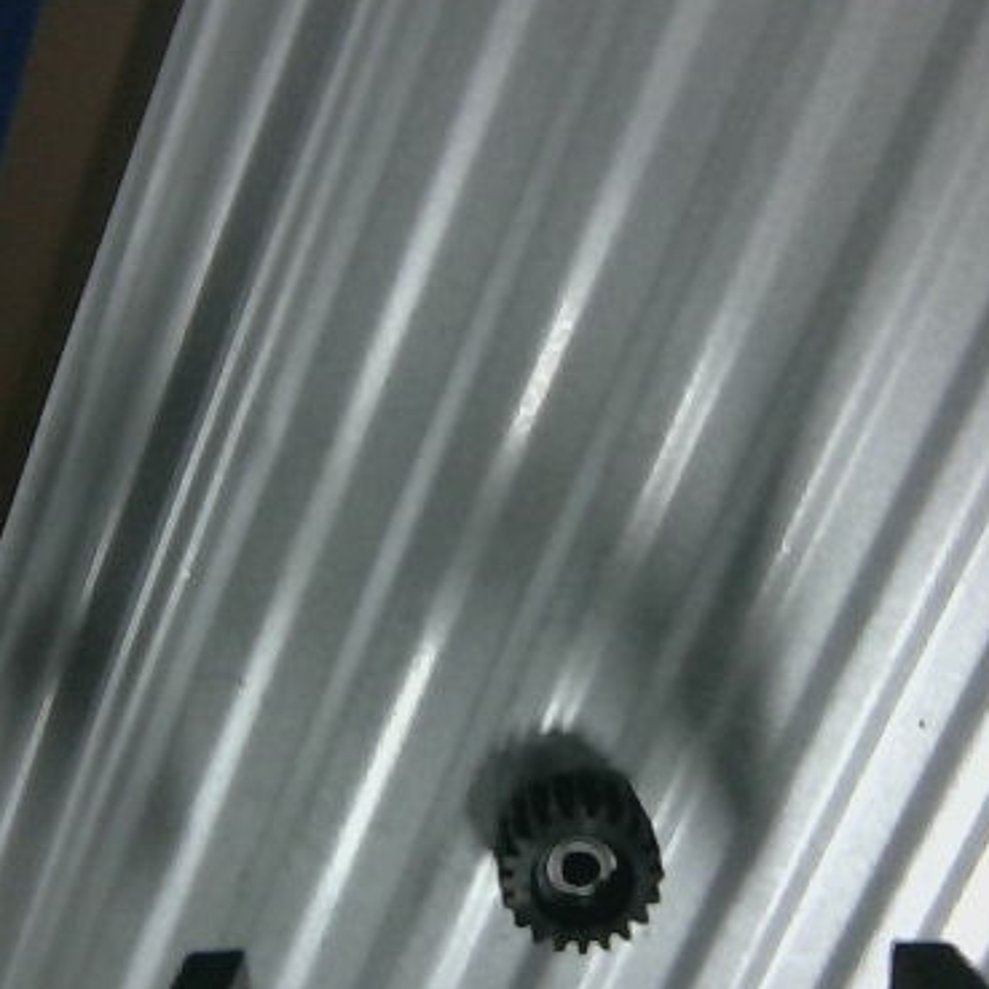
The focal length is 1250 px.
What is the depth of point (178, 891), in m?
0.172
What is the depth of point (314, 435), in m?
0.160
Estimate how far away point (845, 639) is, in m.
0.166
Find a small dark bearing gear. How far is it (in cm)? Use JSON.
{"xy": [577, 845], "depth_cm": 16.2}
